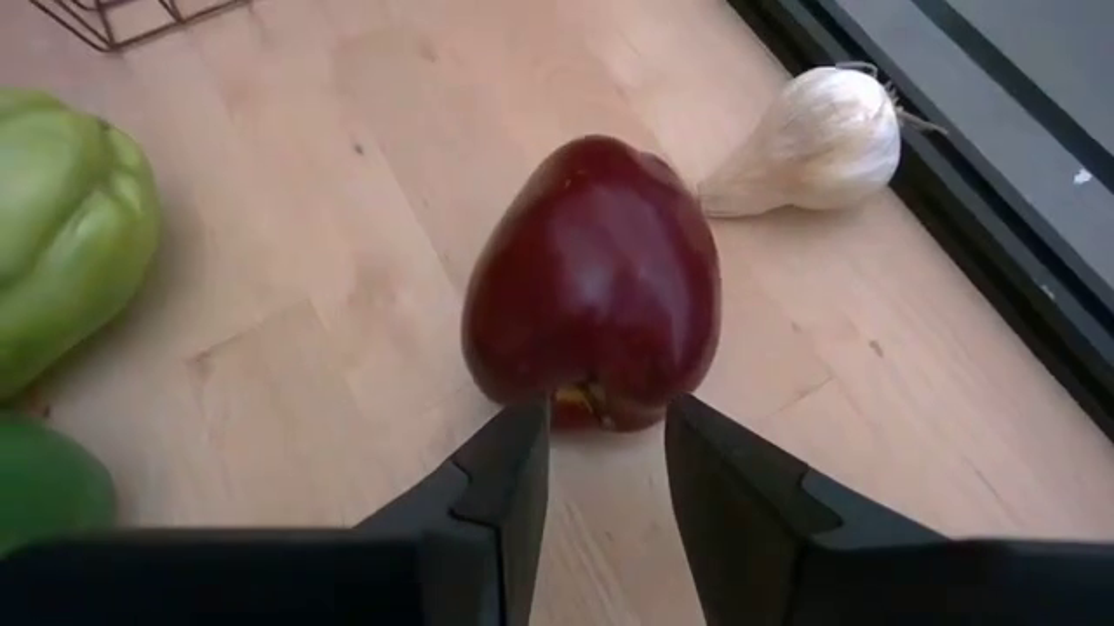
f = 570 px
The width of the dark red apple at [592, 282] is 6 centimetres.
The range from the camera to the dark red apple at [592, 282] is 13 centimetres.
